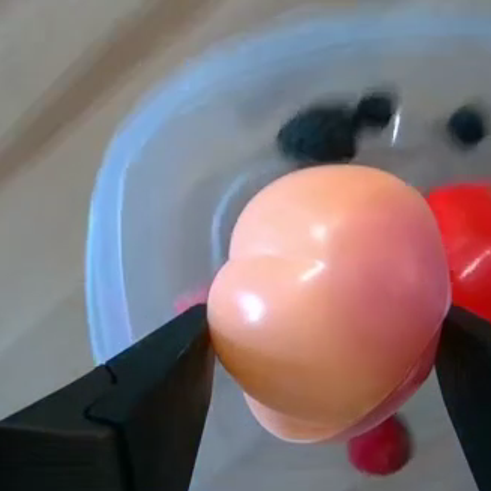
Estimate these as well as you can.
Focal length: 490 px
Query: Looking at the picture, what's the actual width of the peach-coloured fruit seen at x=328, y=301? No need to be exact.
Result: about 5 cm
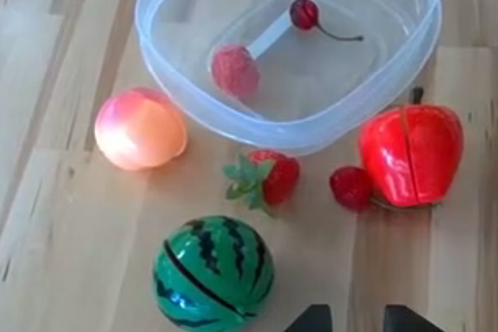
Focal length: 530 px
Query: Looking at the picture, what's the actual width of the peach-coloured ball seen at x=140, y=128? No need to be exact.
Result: about 5 cm
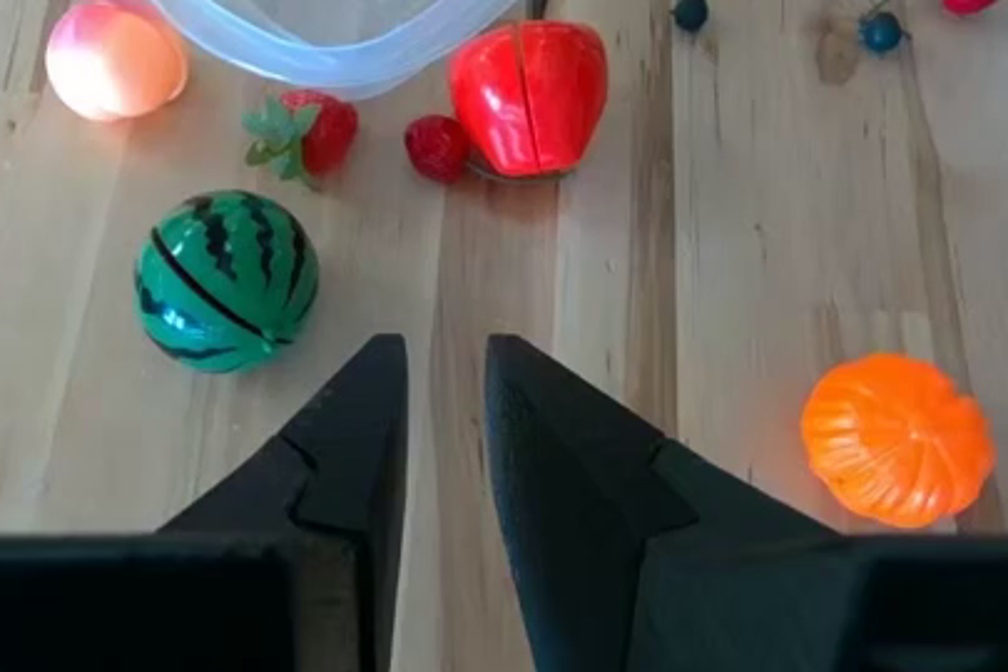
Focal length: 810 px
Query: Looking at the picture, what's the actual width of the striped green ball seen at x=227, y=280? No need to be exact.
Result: about 6 cm
